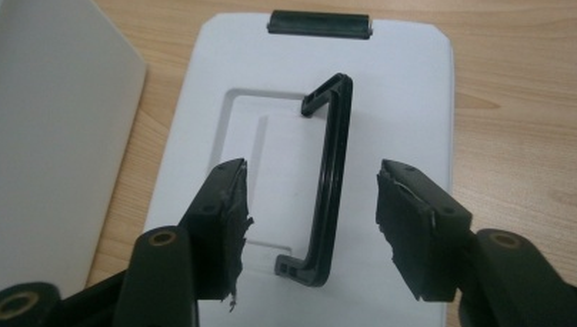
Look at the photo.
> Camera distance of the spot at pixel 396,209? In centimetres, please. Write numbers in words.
nine centimetres
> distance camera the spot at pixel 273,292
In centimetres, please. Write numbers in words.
seventeen centimetres
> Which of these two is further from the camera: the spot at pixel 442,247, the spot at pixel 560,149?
the spot at pixel 560,149
